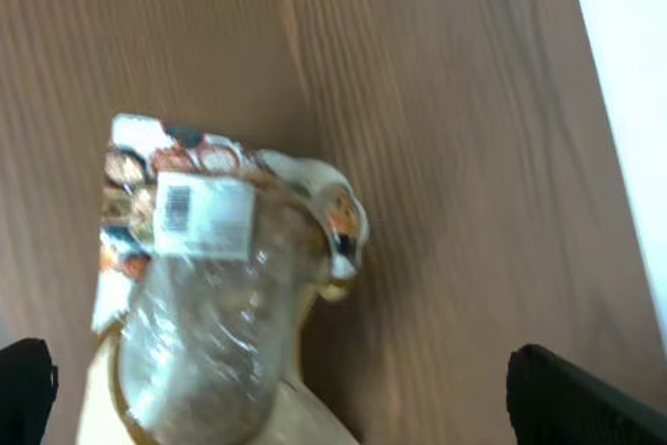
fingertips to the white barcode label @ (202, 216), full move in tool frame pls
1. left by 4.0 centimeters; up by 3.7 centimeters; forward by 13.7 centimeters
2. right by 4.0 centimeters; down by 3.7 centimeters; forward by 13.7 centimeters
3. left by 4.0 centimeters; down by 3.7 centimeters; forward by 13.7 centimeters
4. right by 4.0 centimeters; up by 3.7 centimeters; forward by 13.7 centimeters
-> 3. left by 4.0 centimeters; down by 3.7 centimeters; forward by 13.7 centimeters
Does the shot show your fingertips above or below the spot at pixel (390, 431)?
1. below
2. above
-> 2. above
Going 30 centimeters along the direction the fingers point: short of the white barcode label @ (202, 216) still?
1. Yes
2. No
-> 2. No
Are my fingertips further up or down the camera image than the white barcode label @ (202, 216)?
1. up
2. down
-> 2. down
